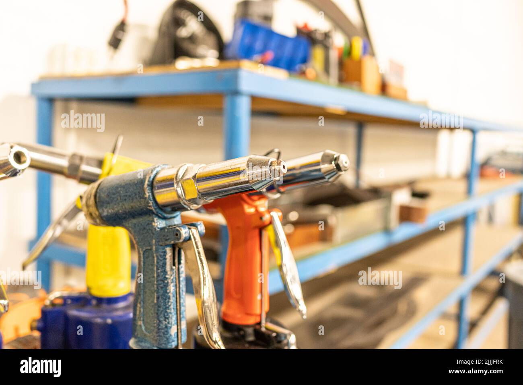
<question>From this photo, how wide is the metal trigger lever at (202, 289)?</question>
<answer>1.6 cm</answer>
<question>how wide the chrome cylinder at (214, 181) is?</question>
<answer>2.7 cm</answer>
<question>longest dimension the metal trigger lever at (202, 289)</question>
<answer>10.2 cm</answer>
<question>Which one is closer up, the chrome cylinder at (214, 181) or the chrome nozzle at (64, 163)?</question>
<answer>the chrome cylinder</answer>
<question>So which is further, the metal trigger lever at (202, 289) or the black machine part at (247, 336)?</question>
<answer>the black machine part</answer>
